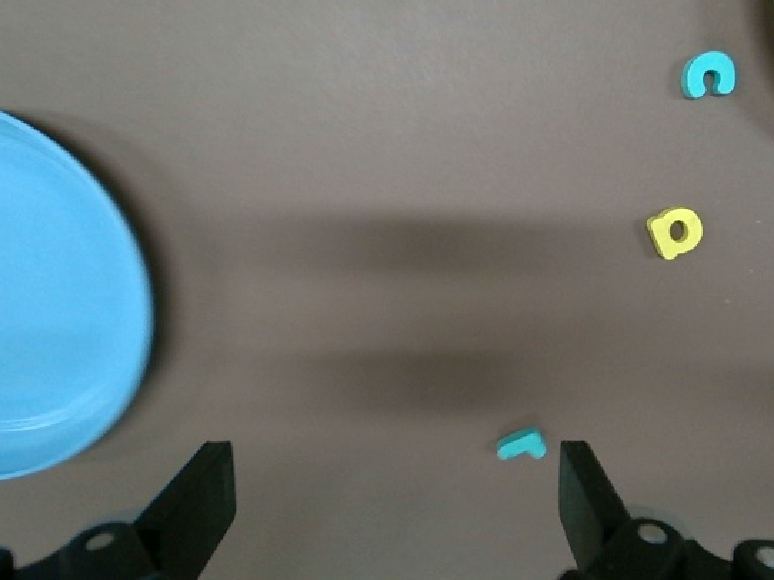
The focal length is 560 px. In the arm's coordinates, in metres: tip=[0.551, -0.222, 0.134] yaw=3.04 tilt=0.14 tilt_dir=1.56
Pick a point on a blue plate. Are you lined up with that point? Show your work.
Blue plate: pixel (62, 295)
Spot straight below the gripper: (410, 299)
Offset right in the image ≈ -0.182 m
Offset up in the image ≈ 0.010 m
Image right, in the arm's axes = (cos(yaw), sin(yaw)) = (cos(3.04), sin(3.04)) = (-0.995, 0.101)
Image up, in the arm's axes = (-sin(yaw), cos(yaw)) = (-0.101, -0.995)
Move = offset right × image right + offset up × image up = -0.182 × (-0.995, 0.101) + 0.010 × (-0.101, -0.995) = (0.180, -0.028) m
Target = tip + move = (0.551, -0.222) + (0.180, -0.028) = (0.731, -0.250) m
Distance to move = √(0.180² + (-0.028)²) = 0.182 m
Lined up (within 0.02 m)? 0.182 ≥ 0.02, so no
